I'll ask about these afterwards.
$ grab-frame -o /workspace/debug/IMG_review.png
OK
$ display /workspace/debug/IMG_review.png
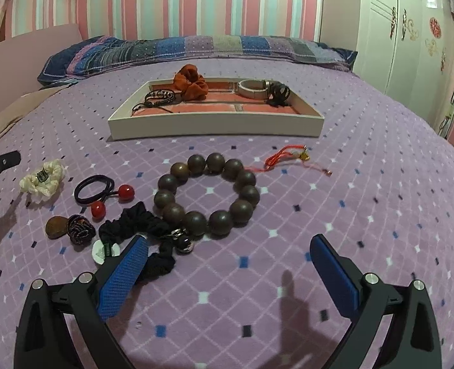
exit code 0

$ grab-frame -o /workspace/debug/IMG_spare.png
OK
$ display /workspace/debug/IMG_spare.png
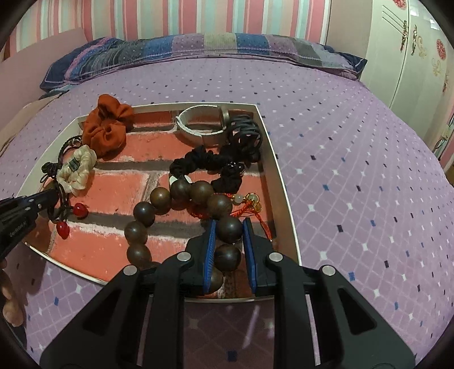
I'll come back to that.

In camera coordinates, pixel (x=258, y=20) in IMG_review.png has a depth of 48.9 in.
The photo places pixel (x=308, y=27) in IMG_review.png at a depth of 49.2 in.
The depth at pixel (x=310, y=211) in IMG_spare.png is 6.1 in.
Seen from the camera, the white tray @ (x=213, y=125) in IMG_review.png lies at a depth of 10.3 in.
